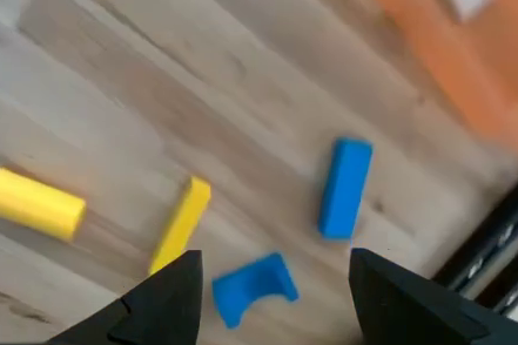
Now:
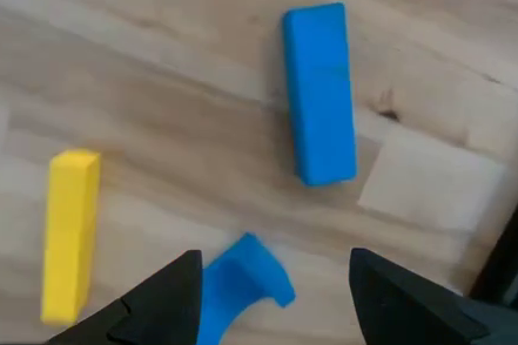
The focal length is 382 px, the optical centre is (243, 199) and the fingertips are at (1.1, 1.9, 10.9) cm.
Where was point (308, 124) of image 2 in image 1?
[335, 203]
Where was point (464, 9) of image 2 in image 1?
[435, 162]
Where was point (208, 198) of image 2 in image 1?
[262, 227]
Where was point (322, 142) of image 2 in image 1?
[339, 214]
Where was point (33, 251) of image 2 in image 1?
[151, 232]
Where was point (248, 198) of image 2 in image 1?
[284, 233]
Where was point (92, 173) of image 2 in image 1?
[206, 195]
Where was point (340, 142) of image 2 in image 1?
[348, 214]
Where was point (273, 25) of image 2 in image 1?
[330, 142]
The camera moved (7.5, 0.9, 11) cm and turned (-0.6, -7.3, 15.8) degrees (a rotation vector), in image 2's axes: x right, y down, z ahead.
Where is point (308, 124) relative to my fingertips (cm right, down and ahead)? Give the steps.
Match in image 1: (335, 203)
Lens distortion: small
With the camera's turn undone = (335, 203) rotated by (0.6, 7.3, -15.8) degrees = (385, 166)
Disparity in x = 385 - 308 = 77 px
Pixels from centre = 385 - 243 = 142 px
Depth = (focal length * move right - pixels from centre * move ahead) / disparity = (382 * 7.5 - 142 * 11) / 77 = (2865 - 1562) / 77 = 1303 / 77 = 16.9 cm
Right of the camera = (x - centre x) * depth / focal length = (308 - 243) * 16.9 / 382 = 2.9 cm
Down from the camera = (y - centre y) * depth / focal length = (124 - 199) * 16.9 / 382 = -3.3 cm
From the fingertips = (right, down, depth) - fingertips = (2.9, -3.3, 16.9) - (1.1, 1.9, 10.9) = (1.8, -5.2, 6.0) cm
Between the fingers? no
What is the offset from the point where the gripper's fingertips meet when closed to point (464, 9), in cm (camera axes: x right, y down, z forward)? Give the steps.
Match in image 1: (435, 162)
Lens distortion: small
With the camera's turn undone = (435, 162) rotated by (0.6, 7.3, -15.8) degrees = (480, 93)
Disparity in y = 93 - 9 = 84 px
Pixels from centre = 93 - 199 = -106 px
Depth = (focal length * move down - pixels from centre * move ahead) / disparity = (382 * 0.9 - (-106) * 11) / 84 = (343.8 - (-1166)) / 84 = 1509.8 / 84 = 18.0 cm
Right of the camera ≈ 10.6 cm
Down from the camera ≈ -9.1 cm
From the fingertips = (right, down, depth) - fingertips = (10.6, -9.1, 18.0) - (1.1, 1.9, 10.9) = (9.5, -11.0, 7.1) cm
Between the fingers? no
